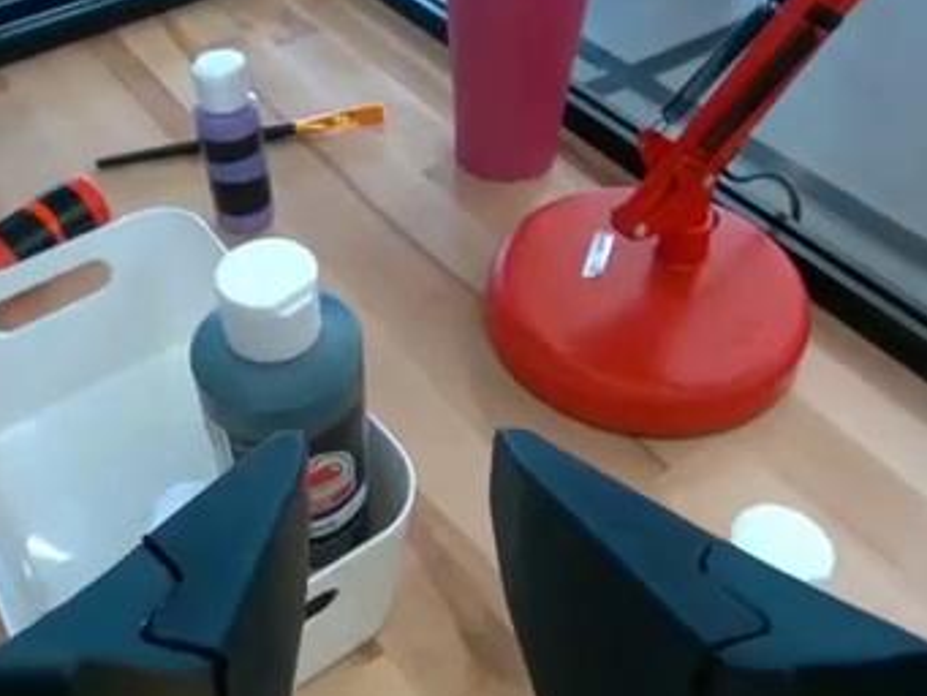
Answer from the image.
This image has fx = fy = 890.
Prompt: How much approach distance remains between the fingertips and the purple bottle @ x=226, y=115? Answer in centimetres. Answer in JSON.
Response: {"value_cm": 36.0}

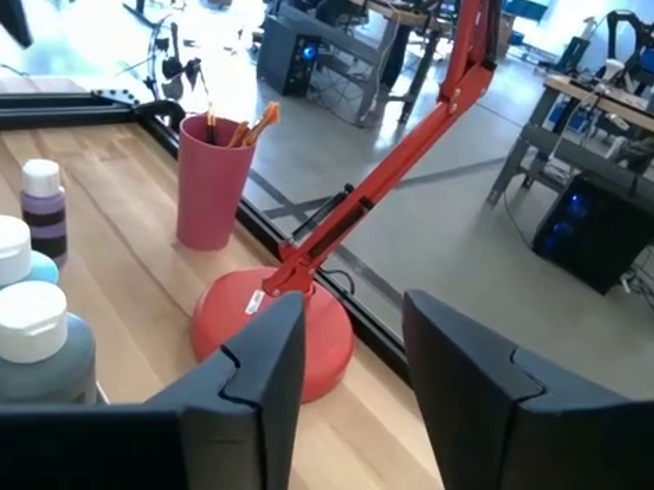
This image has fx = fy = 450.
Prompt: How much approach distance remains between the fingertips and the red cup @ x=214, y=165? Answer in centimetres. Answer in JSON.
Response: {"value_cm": 33.3}

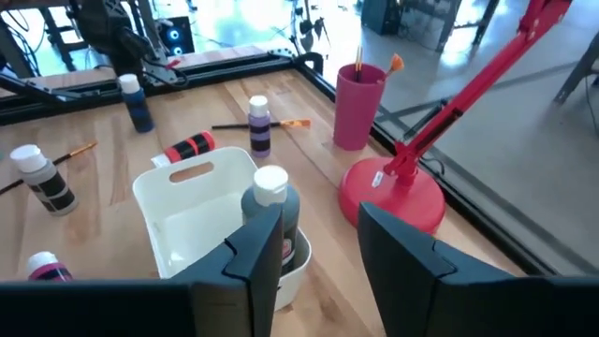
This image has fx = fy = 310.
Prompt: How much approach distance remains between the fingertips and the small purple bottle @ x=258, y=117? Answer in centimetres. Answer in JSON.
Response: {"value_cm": 35.6}

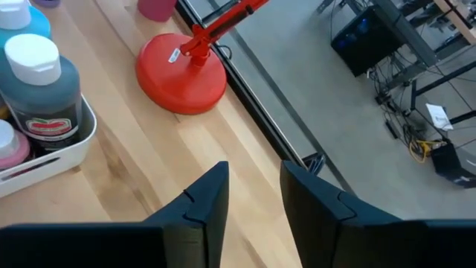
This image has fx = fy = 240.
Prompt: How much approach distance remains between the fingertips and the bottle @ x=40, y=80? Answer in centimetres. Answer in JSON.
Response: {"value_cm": 6.9}

